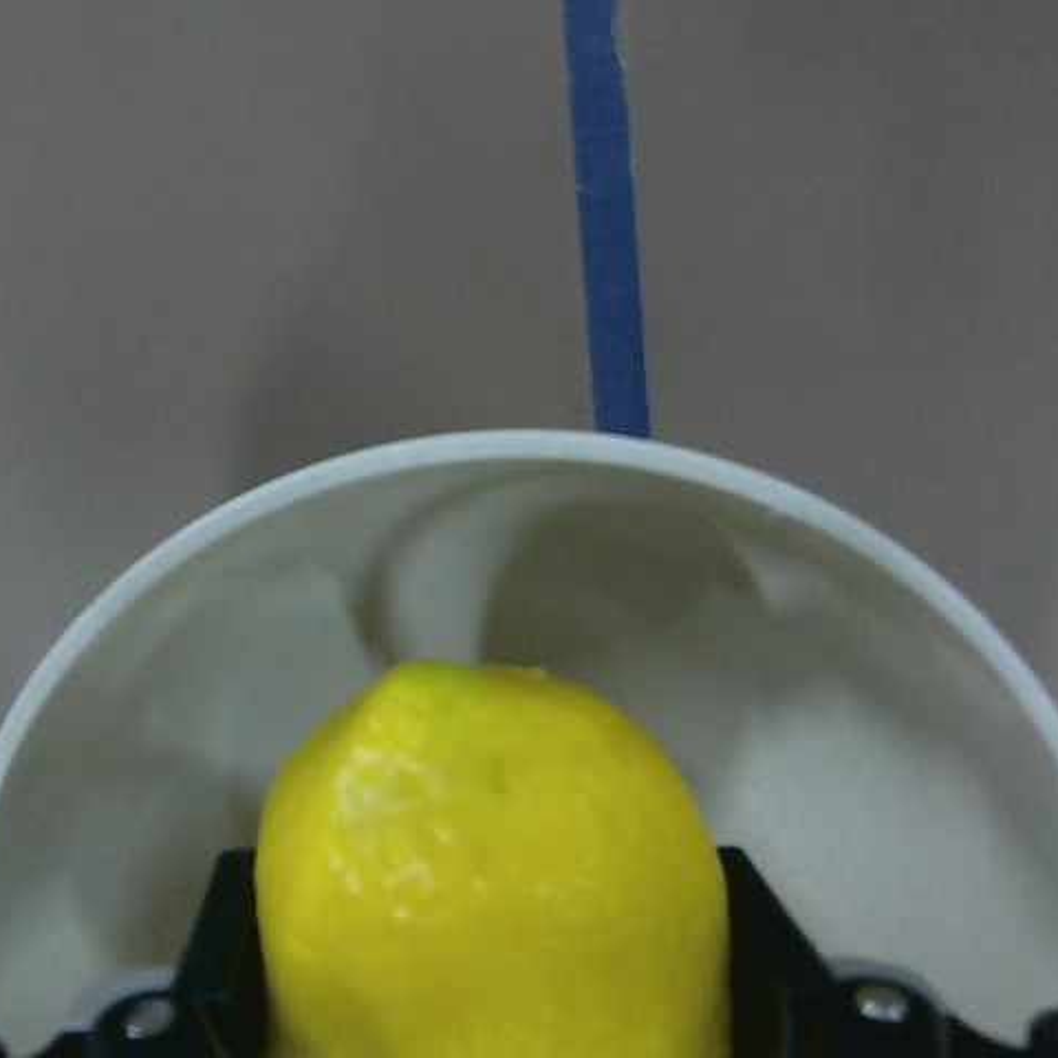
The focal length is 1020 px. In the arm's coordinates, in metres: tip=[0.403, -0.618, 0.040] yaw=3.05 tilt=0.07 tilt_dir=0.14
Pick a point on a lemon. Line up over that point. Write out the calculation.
Lemon: at (490, 876)
Going straight down, the gripper lands at: (479, 900)
Error right in the image ≈ 0.002 m
Error up in the image ≈ 0.015 m
Image right, in the arm's axes = (cos(yaw), sin(yaw)) = (cos(3.05), sin(3.05)) = (-0.996, 0.091)
Image up, in the arm's axes = (-sin(yaw), cos(yaw)) = (-0.091, -0.996)
Move = error right × image right + error up × image up = 0.002 × (-0.996, 0.091) + 0.015 × (-0.091, -0.996) = (-0.003, -0.015) m
New position = tip + move = (0.403, -0.618) + (-0.003, -0.015) = (0.400, -0.633) m
Distance to move = √((-0.003)² + (-0.015)²) = 0.015 m
Already lined up (within 0.02 m)? 0.015 < 0.02, so yes
